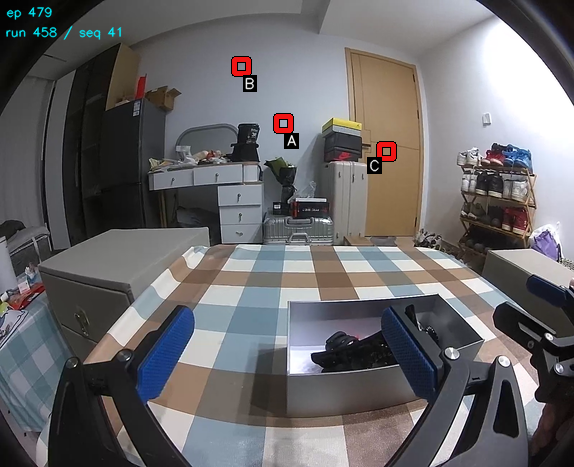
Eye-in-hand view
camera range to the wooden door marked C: 2.0 meters
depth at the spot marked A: 1.9 meters
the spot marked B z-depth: 1.7 meters
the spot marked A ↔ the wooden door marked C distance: 1.1 meters
